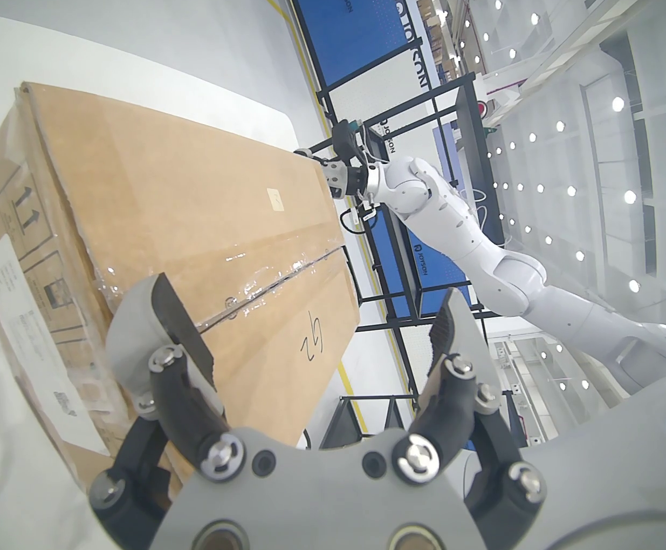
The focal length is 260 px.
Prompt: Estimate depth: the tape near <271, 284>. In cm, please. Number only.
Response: 20.2

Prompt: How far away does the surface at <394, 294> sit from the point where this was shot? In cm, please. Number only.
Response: 141.8

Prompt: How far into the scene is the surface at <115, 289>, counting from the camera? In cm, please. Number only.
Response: 9.9

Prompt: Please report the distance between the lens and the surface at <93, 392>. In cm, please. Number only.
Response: 11.1

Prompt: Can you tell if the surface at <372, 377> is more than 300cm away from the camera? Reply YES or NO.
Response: NO

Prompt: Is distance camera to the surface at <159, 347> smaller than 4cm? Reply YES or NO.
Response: NO

